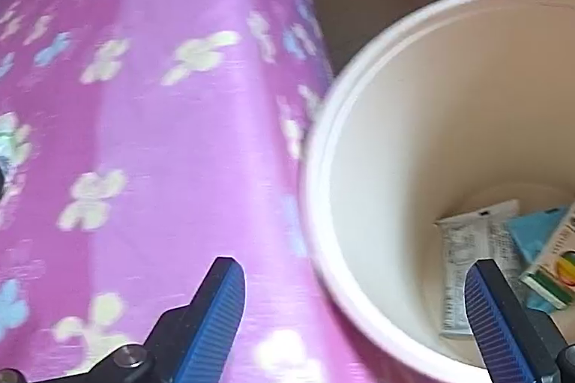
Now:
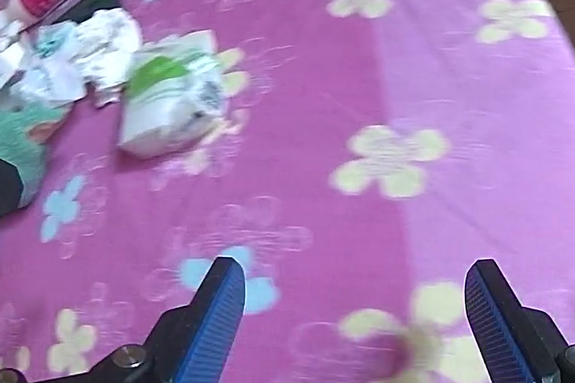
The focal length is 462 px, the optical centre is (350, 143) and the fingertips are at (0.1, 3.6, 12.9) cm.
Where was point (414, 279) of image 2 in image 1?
[93, 292]
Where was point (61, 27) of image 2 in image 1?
out of view
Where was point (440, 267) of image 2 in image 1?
[107, 281]
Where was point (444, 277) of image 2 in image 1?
[109, 289]
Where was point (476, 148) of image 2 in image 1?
[142, 179]
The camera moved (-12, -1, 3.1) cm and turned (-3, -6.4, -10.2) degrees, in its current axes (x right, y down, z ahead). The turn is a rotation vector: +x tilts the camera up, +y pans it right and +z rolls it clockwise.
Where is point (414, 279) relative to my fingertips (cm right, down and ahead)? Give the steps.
Match in image 1: (93, 292)
Lens distortion: too large to triangulate
Estimated depth ≈ 15.0 cm
Right of the camera ≈ 2.2 cm
Down from the camera ≈ 4.6 cm
From the fingertips = (right, down, depth) - fingertips = (2.2, 4.6, 15.0) - (0.1, 3.6, 12.9) = (2.1, 1.0, 2.1) cm
Would the fingertips close on that exact spot? no
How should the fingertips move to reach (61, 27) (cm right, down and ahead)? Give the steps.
Match in image 1: out of view, so can't triangulate
Estimated depth ≈ 25.3 cm
Right of the camera ≈ -18.9 cm
Down from the camera ≈ -7.6 cm
From the fingertips = (right, down, depth) - fingertips = (-18.9, -7.6, 25.3) - (0.1, 3.6, 12.9) = (-19.0, -11.2, 12.4) cm
Would the fingertips close on that exact spot? no
